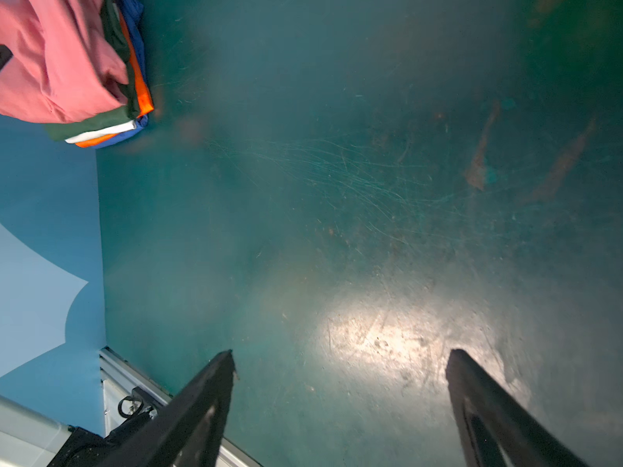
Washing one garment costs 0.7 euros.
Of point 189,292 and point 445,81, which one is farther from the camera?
Point 189,292.
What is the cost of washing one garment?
Washing one garment costs 0.7 euros.
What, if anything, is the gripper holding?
The gripper isn't holding anything.
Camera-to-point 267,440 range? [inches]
13.4 inches.
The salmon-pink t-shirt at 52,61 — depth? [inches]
15.9 inches.
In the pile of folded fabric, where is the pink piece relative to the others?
On top of the others
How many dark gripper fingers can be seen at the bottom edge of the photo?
Two dark gripper fingers can be seen.
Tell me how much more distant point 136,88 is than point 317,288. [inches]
6.7 inches.
